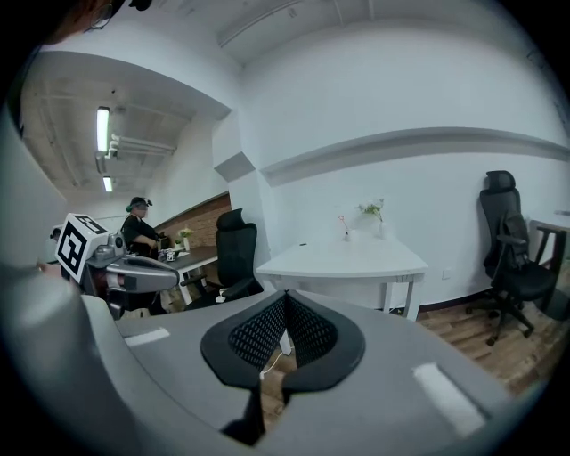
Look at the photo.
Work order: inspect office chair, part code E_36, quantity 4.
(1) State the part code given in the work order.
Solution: The part code is E_36.
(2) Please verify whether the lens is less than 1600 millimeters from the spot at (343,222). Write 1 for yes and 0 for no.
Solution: 1
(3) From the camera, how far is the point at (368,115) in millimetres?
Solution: 697 millimeters.
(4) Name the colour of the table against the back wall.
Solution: white
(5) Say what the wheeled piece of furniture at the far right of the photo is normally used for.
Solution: sitting on
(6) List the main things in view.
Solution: office chairs, tables, a person, small plants, a black-and-white marker, ceiling lights, gripper jaws
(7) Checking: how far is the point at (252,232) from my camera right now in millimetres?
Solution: 1051 millimeters.
